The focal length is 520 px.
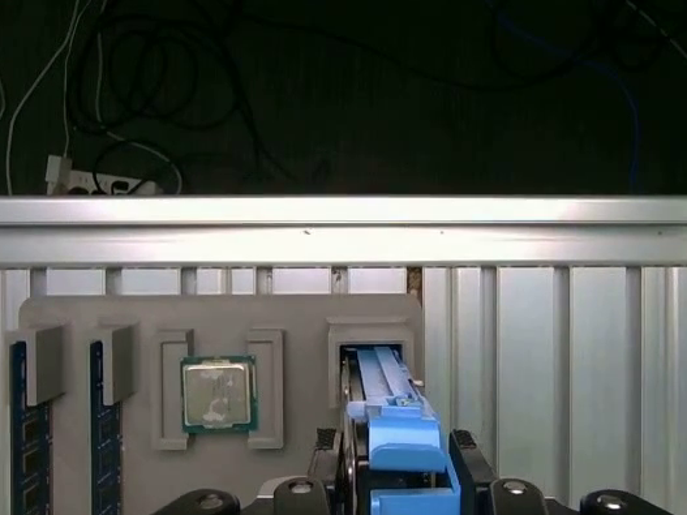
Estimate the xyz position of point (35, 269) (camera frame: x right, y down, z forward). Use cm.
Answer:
(-16.2, 0.6, 27.8)

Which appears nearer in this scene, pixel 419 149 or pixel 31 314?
pixel 31 314

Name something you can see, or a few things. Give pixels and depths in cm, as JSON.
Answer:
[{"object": "processor", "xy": [218, 394], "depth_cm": 25.6}, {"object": "disk", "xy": [381, 377], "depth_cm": 18.2}]

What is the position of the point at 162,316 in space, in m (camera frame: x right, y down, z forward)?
(-0.092, 0.030, 0.267)

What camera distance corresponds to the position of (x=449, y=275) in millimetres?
274

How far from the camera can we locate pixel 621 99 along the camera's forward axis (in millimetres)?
1097

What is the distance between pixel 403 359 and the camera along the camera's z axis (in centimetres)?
23.5

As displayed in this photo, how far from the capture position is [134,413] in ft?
0.884

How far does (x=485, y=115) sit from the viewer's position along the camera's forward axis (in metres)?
1.103

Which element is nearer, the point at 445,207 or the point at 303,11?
the point at 445,207

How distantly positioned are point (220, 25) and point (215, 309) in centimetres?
101.8

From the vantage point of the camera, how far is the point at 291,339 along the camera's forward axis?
26.6cm

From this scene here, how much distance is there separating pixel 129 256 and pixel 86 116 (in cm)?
101.2

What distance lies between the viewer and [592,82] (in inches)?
43.19

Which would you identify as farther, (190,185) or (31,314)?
(190,185)

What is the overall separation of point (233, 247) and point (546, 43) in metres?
1.067

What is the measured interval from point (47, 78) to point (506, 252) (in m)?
1.195

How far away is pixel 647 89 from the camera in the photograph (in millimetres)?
1095
